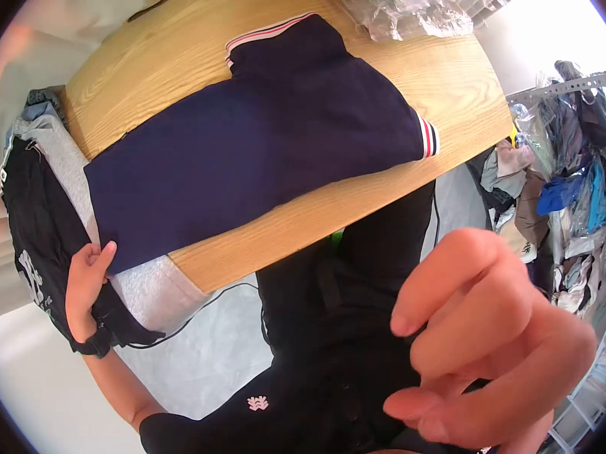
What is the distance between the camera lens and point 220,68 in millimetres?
258

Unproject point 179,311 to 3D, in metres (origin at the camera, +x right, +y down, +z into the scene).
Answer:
(-0.198, 0.137, 0.317)

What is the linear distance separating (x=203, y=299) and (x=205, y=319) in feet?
3.330

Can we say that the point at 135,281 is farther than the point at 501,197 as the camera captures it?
No

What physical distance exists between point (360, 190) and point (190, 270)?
26.6 cm

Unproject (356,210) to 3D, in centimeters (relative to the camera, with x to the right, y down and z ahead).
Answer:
(7.0, -2.2, 30.2)

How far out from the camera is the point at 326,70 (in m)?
0.240

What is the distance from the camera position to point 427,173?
11.56 inches

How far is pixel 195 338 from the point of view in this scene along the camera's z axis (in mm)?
1202

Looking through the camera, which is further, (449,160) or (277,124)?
(449,160)

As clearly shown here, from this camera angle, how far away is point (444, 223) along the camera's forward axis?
1024mm

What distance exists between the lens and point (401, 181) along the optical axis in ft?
0.968

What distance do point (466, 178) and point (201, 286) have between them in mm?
1305

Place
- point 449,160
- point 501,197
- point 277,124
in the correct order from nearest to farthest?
point 277,124 < point 449,160 < point 501,197

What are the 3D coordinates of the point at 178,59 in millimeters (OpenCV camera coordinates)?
(-201, -263, 257)

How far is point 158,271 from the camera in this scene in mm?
303

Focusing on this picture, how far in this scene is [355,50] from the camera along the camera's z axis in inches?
10.18

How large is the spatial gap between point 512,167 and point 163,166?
1.320 metres

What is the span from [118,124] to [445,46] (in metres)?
0.576

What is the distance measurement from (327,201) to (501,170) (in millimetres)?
1065

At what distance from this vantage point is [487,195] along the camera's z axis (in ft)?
2.949

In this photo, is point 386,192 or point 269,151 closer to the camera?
point 269,151

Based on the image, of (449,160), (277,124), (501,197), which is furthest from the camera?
(501,197)
